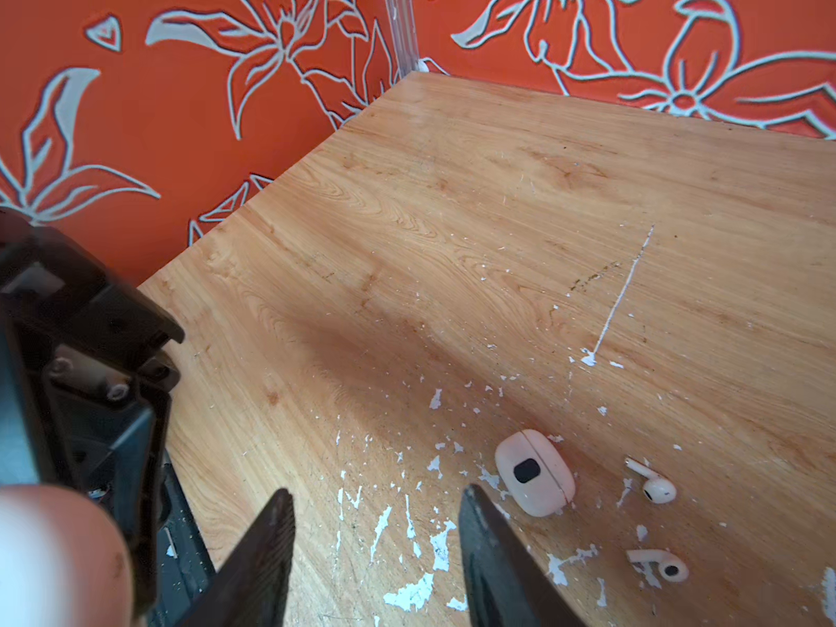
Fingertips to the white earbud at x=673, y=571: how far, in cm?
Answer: about 25.7cm
